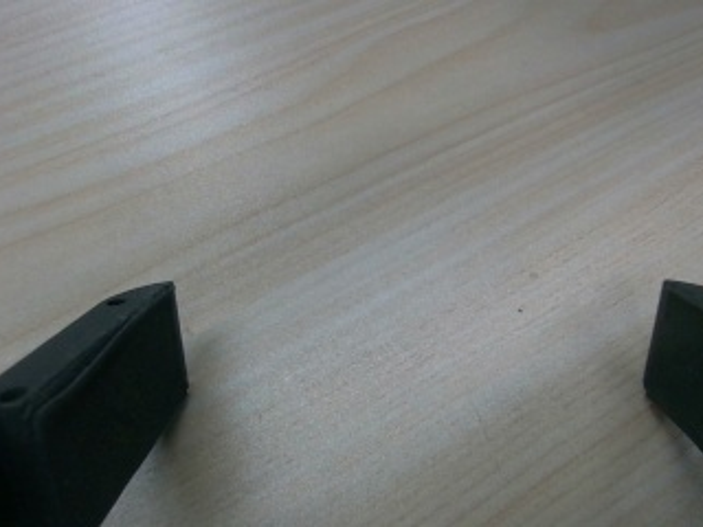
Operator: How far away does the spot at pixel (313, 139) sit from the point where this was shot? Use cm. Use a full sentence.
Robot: The distance from the camera to the spot at pixel (313, 139) is 13.2 cm.
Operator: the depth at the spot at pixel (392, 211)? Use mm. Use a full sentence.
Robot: Looking through the camera, the spot at pixel (392, 211) is about 120 mm away.
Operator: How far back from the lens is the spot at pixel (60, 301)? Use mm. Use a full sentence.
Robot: From the lens, the spot at pixel (60, 301) is about 112 mm away.
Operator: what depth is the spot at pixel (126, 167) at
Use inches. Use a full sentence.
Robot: From the lens, the spot at pixel (126, 167) is about 5.1 in away.
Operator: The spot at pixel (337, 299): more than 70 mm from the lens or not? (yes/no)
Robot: Yes.
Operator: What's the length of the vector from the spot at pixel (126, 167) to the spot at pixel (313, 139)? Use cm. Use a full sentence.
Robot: Taking depth into account, the spot at pixel (126, 167) and the spot at pixel (313, 139) are 5.0 cm apart.
